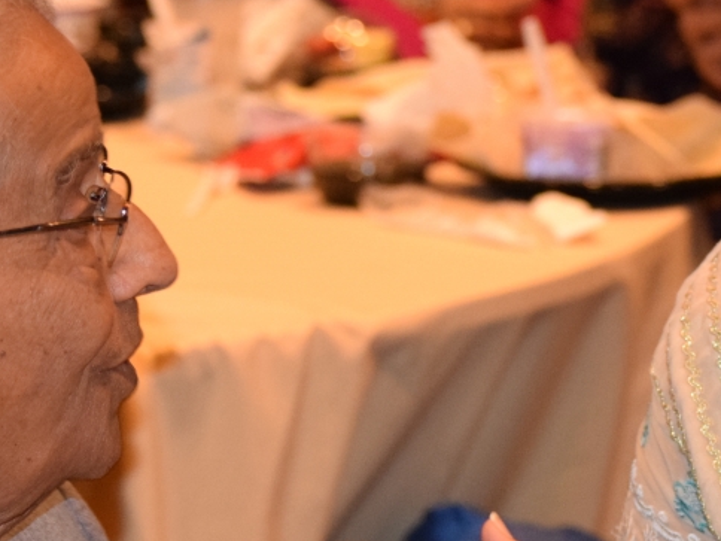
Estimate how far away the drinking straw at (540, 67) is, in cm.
283.8
